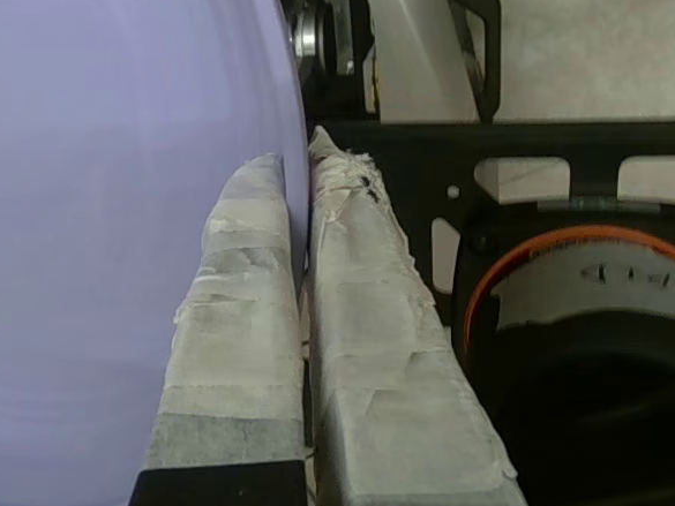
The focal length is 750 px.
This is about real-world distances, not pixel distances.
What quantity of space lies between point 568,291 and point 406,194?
79mm

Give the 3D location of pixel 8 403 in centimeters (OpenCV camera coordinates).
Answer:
(-9.8, 4.5, 21.3)

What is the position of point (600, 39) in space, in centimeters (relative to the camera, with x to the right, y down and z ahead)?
(32.1, -26.7, 96.2)

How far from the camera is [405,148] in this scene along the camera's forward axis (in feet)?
0.99

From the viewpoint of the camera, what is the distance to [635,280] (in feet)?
0.85

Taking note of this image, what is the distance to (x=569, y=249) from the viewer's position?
0.28 meters

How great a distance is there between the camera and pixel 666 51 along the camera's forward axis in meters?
0.95

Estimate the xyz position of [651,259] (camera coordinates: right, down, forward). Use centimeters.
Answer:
(10.6, 0.2, 27.3)

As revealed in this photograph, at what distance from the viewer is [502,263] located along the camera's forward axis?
28.9cm

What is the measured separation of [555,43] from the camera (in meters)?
0.97

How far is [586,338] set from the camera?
23.5 cm

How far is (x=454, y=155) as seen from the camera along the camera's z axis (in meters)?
0.30

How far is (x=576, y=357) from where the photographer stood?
23.0 centimetres
